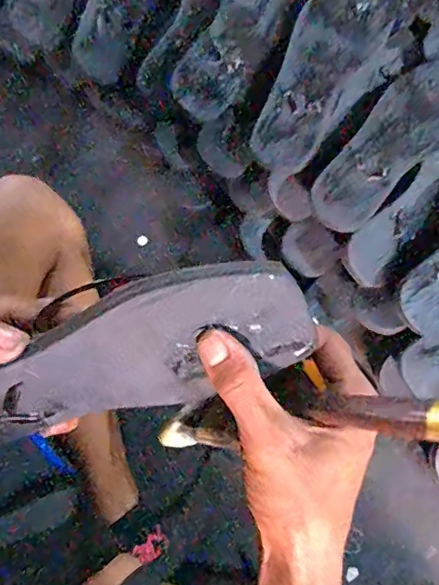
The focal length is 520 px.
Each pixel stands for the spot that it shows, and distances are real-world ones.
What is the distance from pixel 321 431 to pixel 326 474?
22mm

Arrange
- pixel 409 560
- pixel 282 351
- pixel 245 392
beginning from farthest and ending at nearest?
pixel 409 560 > pixel 282 351 > pixel 245 392

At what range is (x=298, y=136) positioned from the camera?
1.785 ft

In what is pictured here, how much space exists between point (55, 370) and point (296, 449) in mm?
132

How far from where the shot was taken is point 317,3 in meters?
0.566

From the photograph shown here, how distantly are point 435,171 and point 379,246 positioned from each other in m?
0.100

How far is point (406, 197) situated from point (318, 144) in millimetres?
105

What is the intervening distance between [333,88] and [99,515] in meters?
0.472

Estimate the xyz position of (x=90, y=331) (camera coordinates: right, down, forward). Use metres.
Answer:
(-0.064, 0.020, 0.260)

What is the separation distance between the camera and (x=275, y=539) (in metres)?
0.263

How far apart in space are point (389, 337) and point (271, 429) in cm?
29.2

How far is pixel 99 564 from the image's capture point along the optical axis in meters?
0.421

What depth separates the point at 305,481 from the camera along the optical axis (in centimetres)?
25.7

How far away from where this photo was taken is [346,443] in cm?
27.0

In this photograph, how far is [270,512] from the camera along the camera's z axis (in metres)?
0.262

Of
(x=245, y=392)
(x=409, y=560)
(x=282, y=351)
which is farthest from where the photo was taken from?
(x=409, y=560)

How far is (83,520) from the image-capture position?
1.416ft

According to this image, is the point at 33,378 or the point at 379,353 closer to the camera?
the point at 33,378

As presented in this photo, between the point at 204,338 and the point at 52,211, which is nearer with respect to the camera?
the point at 204,338

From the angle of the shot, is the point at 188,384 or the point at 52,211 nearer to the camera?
the point at 188,384

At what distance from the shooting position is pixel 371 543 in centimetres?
51.5

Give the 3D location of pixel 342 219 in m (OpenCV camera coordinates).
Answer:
(0.122, -0.072, 0.517)

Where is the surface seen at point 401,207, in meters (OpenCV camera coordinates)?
(0.182, -0.084, 0.521)
